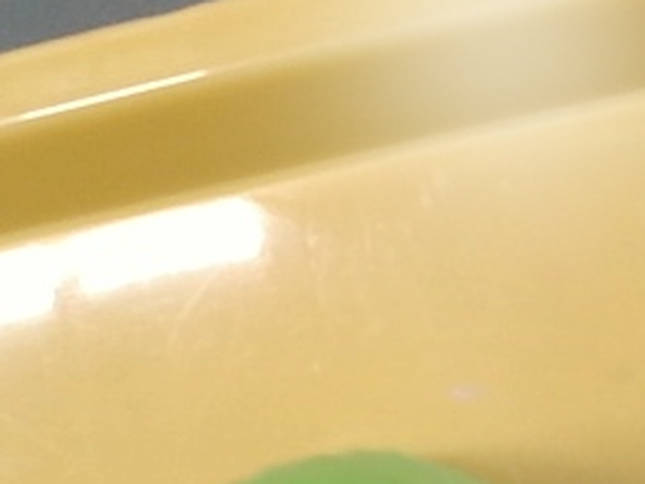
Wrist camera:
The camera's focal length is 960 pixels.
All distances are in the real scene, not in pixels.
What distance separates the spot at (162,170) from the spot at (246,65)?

About 31 mm, straight-line.

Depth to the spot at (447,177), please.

It's roughly 187 mm from the lens.

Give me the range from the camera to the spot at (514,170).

Roughly 186 mm.

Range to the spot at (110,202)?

Its depth is about 194 mm.

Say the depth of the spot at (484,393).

About 180 mm.

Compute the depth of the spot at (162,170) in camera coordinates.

Around 189 mm.

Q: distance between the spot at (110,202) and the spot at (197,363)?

About 36 mm, straight-line.

